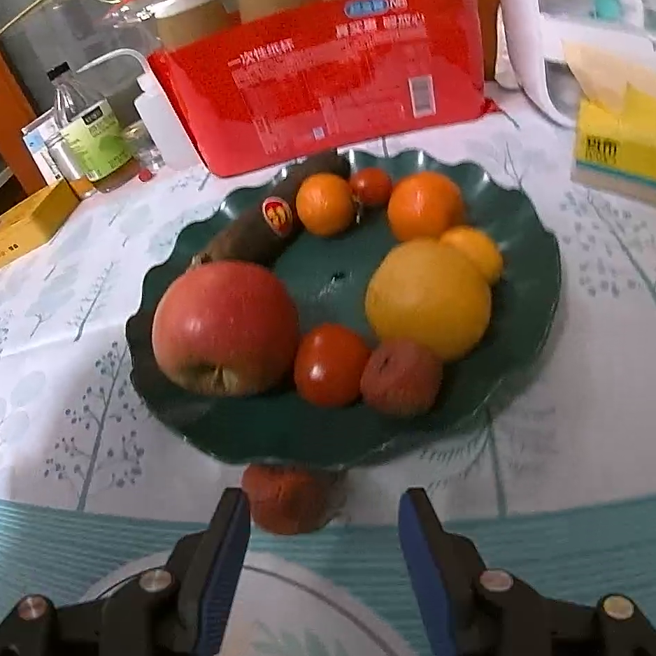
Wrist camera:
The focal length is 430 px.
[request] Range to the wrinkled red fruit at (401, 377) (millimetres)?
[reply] 152 millimetres.
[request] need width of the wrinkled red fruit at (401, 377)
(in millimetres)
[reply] 29 millimetres.
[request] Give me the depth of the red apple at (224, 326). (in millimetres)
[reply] 162 millimetres.
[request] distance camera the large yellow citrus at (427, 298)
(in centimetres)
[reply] 15.8 centimetres.
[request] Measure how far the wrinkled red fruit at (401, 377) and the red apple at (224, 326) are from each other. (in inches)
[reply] 2.7 inches.
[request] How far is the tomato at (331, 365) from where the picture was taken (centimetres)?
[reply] 17.2 centimetres.
